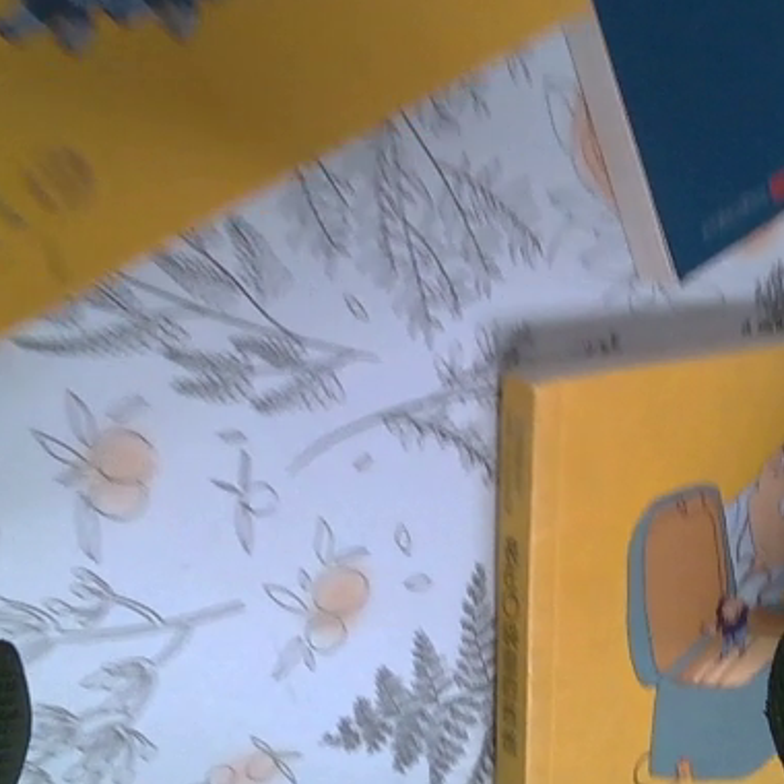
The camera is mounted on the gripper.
Suppose the navy book seen at (747, 46) was the goal and the gripper had been traveling to the right as the camera sees it. Has it overshot or stopped short? -> stopped short
Assuming x increases rightward, does the blurred yellow cover seen at (25, 67) have a larger x-coordinate than the image's centre pixel? -> no
Moving sideways at a steady speed, the blurred yellow cover seen at (25, 67) would exit the picture quickest by heading which way, right or left? -> left
